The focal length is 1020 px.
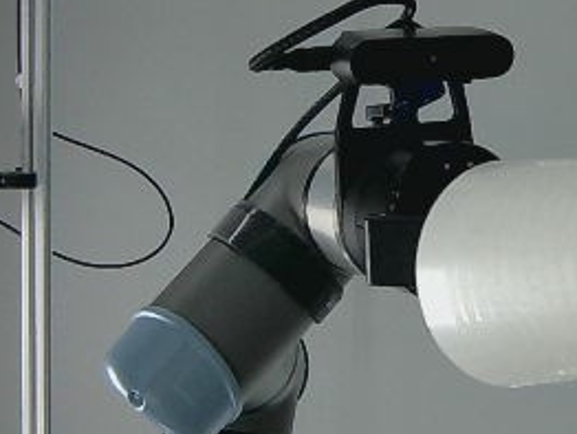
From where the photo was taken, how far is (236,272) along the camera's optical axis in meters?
0.589

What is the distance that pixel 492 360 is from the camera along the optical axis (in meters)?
0.359

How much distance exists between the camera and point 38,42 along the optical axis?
138.8 cm

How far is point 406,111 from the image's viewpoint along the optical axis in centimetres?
52.5

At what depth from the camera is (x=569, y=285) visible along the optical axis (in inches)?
12.64

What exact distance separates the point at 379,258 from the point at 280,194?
0.133m

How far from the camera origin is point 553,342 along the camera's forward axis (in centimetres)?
33.3

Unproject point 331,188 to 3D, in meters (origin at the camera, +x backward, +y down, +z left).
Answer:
(-0.563, -0.016, -0.023)

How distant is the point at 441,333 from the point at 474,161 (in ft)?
0.437

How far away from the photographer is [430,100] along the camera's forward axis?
1.672 feet

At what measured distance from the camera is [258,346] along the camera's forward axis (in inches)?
23.11

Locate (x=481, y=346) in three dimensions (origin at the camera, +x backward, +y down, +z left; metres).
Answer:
(-0.358, 0.046, -0.067)

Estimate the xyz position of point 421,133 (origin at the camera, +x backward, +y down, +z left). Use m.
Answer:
(-0.523, -0.043, -0.068)

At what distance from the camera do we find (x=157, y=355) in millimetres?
580
